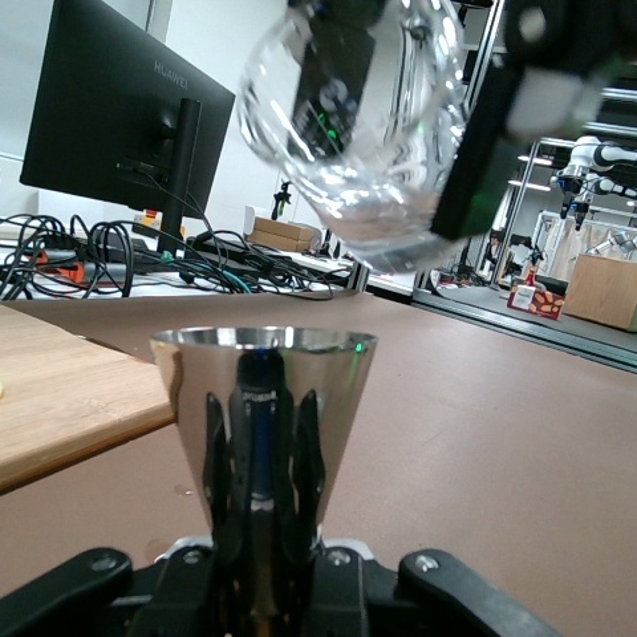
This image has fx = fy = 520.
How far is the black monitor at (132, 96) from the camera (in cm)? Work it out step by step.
Physical size: about 32.2 cm
Opposite edges: (97, 198), (153, 38)
Size in the image = sqrt((153 - 97)^2 + (198 - 38)^2) = 170 px
Depth = focal length * physical size / size in the image = 520 * 32.2 / 170 = 98.5 cm
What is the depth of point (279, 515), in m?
0.092
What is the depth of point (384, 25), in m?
0.240
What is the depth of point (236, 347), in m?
0.083
